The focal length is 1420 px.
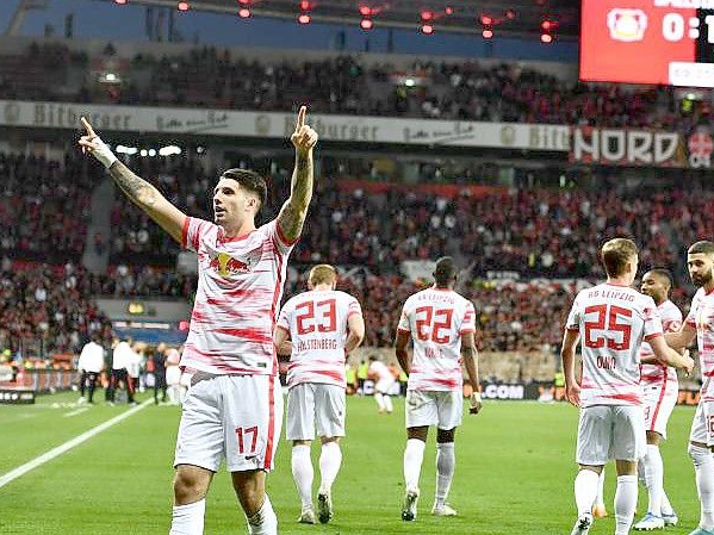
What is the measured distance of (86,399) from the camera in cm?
4037

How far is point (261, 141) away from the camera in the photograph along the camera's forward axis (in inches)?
2523

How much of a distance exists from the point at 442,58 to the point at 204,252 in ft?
195

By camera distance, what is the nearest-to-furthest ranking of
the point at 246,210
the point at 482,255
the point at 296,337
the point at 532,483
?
the point at 246,210 < the point at 296,337 < the point at 532,483 < the point at 482,255

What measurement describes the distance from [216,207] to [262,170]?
5642 cm

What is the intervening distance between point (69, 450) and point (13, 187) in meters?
41.7

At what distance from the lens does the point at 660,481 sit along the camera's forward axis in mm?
12995

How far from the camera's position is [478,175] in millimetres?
65772

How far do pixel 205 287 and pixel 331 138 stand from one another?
5301 centimetres

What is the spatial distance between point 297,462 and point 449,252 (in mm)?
48701

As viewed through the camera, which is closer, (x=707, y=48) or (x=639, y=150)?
(x=707, y=48)

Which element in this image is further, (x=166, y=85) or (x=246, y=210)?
(x=166, y=85)

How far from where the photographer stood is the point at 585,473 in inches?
413

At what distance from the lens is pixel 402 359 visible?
46.0ft

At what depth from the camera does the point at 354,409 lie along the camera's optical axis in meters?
38.8

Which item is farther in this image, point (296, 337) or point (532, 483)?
point (532, 483)

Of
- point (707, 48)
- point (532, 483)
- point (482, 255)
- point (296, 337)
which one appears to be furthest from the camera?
point (482, 255)

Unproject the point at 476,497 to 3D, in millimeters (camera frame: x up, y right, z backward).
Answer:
(-2522, 1307, -15561)

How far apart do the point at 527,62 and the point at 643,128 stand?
710 centimetres

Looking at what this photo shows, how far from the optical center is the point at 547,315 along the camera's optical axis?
55.6 m

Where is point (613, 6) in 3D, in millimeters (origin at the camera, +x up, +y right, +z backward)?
(9449, 9277, -51338)

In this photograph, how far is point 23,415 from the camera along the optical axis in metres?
30.7

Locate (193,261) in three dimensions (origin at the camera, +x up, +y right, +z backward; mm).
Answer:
(246, -6752, -58771)
